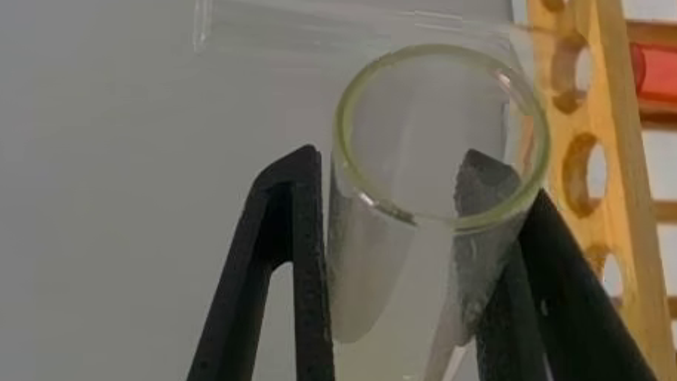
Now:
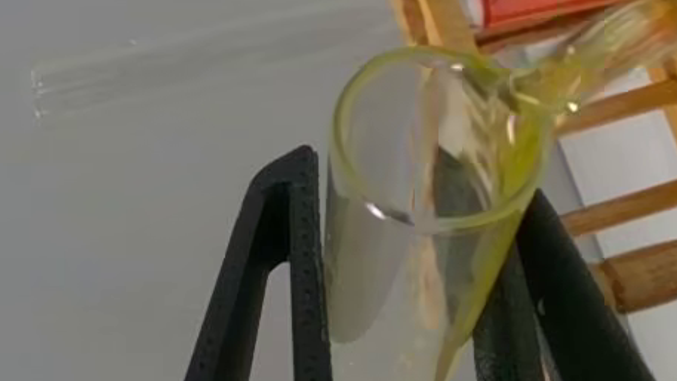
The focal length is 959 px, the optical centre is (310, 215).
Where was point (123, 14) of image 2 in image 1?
out of view
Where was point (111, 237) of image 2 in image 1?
[81, 188]
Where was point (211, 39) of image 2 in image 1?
[235, 24]
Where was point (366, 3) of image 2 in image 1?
[392, 41]
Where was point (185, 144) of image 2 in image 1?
[183, 119]
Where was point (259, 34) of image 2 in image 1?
[284, 36]
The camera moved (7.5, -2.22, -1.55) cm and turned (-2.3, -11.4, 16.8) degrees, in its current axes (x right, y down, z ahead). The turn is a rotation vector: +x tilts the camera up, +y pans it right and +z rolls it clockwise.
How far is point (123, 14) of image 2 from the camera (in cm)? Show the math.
Same point in image 1: out of view, so can't triangulate
Depth ≈ 47.6 cm
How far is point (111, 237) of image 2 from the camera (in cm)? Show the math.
Same point in image 1: (81, 188)
Lens distortion: small
With the camera's turn undone = (81, 188) rotated by (2.3, 11.4, -16.8) degrees = (270, 189)
Parallax in x = 270 − 111 = 159 px
Pixels from centre = 270 − 310 = -40 px
Depth = (focal length × move right − pixels from centre × move ahead) ÷ parallax = (959 × 7.5 − (-40) × (-1.55)) ÷ 159 = (7192.5 − 62) ÷ 159 = 7130.5 ÷ 159 = 44.8 cm
